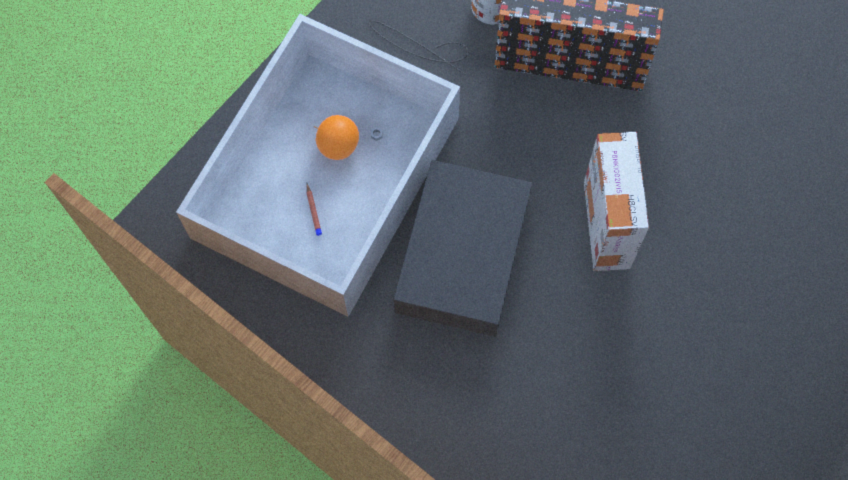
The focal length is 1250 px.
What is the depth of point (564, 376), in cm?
200.3
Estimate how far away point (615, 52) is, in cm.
206.5
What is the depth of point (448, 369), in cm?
200.8
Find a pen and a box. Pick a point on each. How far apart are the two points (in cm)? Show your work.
Pen: at (313, 211), depth ≈ 209.0 cm
Box: at (579, 40), depth ≈ 205.1 cm
Difference across the image ≈ 52.0 cm
Depth difference = 209.0 - 205.1 = 3.9 cm
Distance = √(difference across the image² + depth difference²) = √(52.0² + 3.9²) = 52.1 cm
